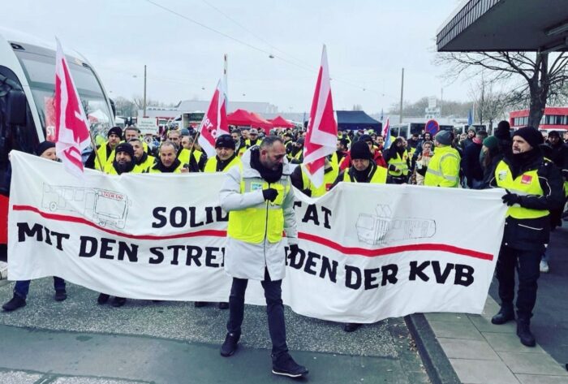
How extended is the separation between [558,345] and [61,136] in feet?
16.7

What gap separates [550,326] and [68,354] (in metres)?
4.40

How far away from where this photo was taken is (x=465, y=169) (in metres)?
8.77

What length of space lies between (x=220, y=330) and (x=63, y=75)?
308 centimetres

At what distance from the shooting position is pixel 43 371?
3.84 meters

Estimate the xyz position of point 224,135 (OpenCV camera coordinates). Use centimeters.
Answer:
(-73, -70, 611)

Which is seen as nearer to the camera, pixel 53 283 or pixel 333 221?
pixel 333 221

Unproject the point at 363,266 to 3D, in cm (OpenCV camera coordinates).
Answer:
(74, 70, 464)

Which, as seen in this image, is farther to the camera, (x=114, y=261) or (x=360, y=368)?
(x=114, y=261)

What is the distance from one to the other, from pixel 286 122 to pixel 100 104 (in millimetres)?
26279

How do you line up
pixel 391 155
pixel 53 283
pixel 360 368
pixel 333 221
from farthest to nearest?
pixel 391 155
pixel 53 283
pixel 333 221
pixel 360 368

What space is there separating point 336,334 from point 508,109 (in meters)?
57.8

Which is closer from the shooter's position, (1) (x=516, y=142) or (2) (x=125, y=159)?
(1) (x=516, y=142)

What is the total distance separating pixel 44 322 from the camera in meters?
4.82

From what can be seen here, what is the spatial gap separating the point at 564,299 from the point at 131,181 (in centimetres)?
494

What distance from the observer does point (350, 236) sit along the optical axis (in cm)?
471

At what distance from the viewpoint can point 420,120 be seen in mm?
44719

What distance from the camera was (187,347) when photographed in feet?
14.2

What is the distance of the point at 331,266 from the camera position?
4.76 meters

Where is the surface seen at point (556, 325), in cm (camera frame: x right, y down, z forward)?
(264, 129, 481)

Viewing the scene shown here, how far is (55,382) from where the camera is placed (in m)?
3.65

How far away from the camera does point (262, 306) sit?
549cm

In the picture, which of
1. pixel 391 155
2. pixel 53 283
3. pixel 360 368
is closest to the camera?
pixel 360 368
